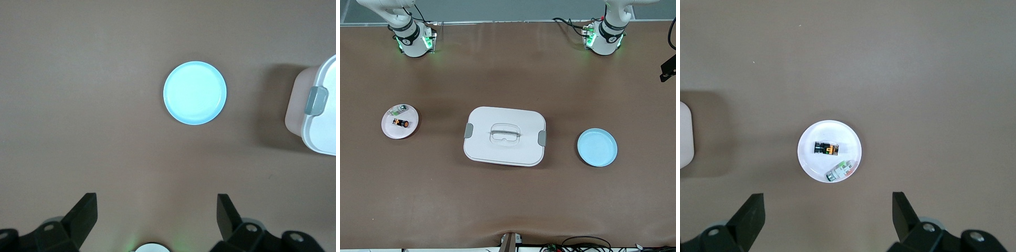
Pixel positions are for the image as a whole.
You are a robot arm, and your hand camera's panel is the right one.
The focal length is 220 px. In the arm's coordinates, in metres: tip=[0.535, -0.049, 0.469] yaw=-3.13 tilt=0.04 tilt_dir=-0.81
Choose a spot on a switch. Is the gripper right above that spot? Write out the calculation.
Switch: pixel (827, 148)
Going straight down, the gripper lands at: (841, 124)
Error right in the picture ≈ -0.039 m
Error up in the picture ≈ -0.065 m
Picture right, in the arm's axes = (cos(yaw), sin(yaw)) = (cos(-3.13), sin(-3.13)) = (-1.000, -0.012)
Picture up, in the arm's axes = (-sin(yaw), cos(yaw)) = (0.012, -1.000)
Move = error right × picture right + error up × picture up = -0.039 × (-1.000, -0.012) + (-0.065) × (0.012, -1.000) = (0.038, 0.065) m
Goal = tip + move = (0.535, -0.049) + (0.038, 0.065) = (0.573, 0.016) m
Distance to move = √(0.038² + 0.065²) = 0.075 m
Lined up (within 0.02 m)? 0.075 ≥ 0.02, so no
